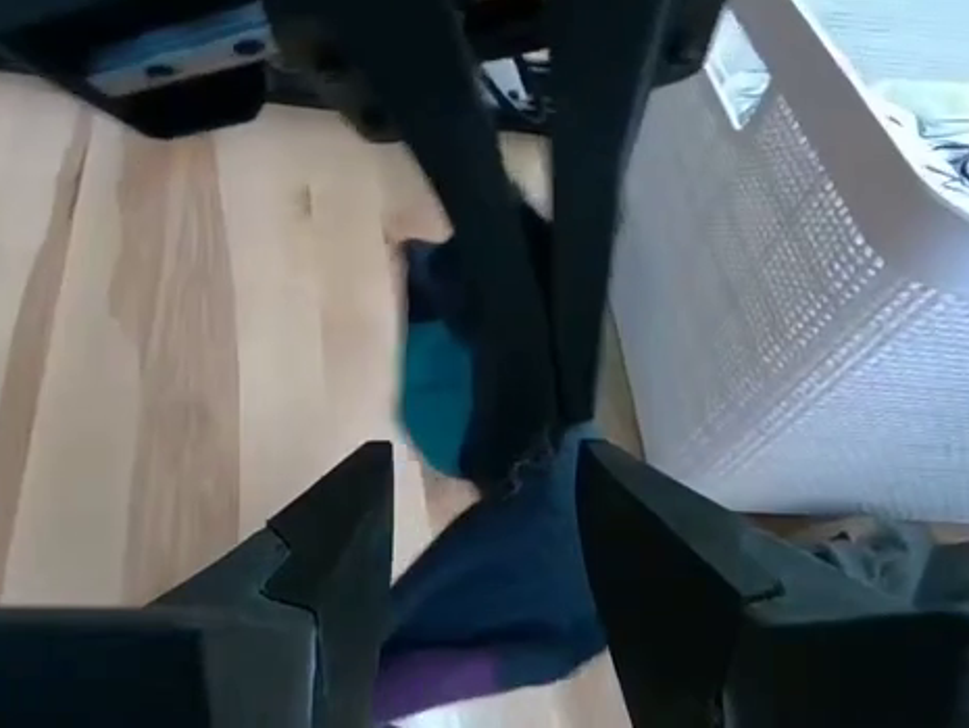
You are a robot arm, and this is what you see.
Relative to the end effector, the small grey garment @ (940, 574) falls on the right.
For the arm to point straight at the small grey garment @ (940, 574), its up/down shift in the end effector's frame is 0.17 m down.
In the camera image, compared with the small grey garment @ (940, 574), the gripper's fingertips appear higher.
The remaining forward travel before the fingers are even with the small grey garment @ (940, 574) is 0.19 m.
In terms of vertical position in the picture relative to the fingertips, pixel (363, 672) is further down.
